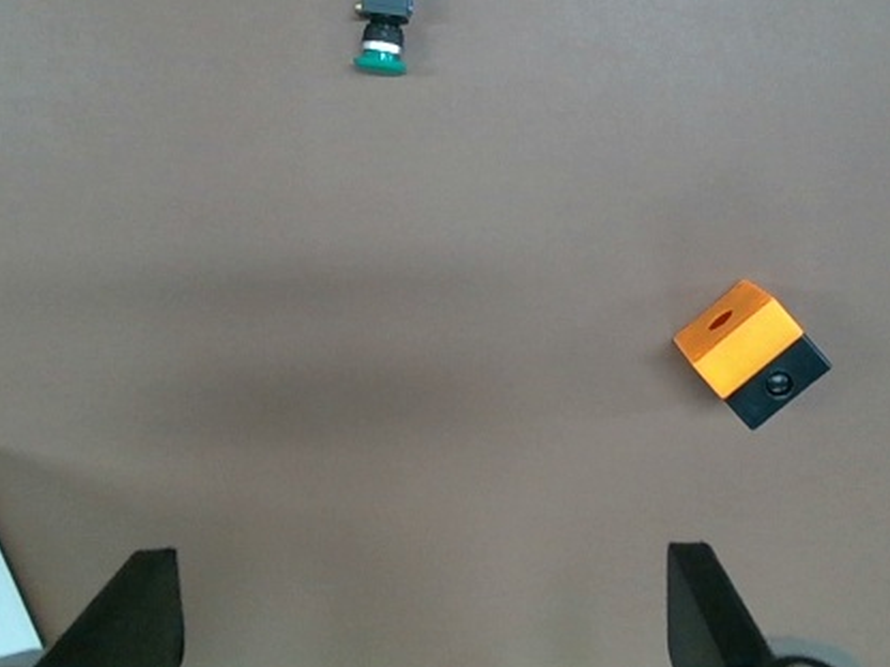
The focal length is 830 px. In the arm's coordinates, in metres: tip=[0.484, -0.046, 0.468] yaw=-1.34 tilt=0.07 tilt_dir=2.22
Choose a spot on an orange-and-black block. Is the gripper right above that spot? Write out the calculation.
Orange-and-black block: at (747, 349)
Spot straight below the gripper: (500, 245)
Offset right in the image ≈ 0.170 m
Offset up in the image ≈ -0.065 m
Image right, in the arm's axes = (cos(yaw), sin(yaw)) = (cos(-1.34), sin(-1.34)) = (0.229, -0.973)
Image up, in the arm's axes = (-sin(yaw), cos(yaw)) = (0.973, 0.229)
Move = offset right × image right + offset up × image up = 0.170 × (0.229, -0.973) + (-0.065) × (0.973, 0.229) = (-0.024, -0.180) m
Target = tip + move = (0.484, -0.046) + (-0.024, -0.180) = (0.460, -0.226) m
Length of the move = √((-0.024)² + (-0.180)²) = 0.182 m
Lined up (within 0.02 m)? 0.182 ≥ 0.02, so no
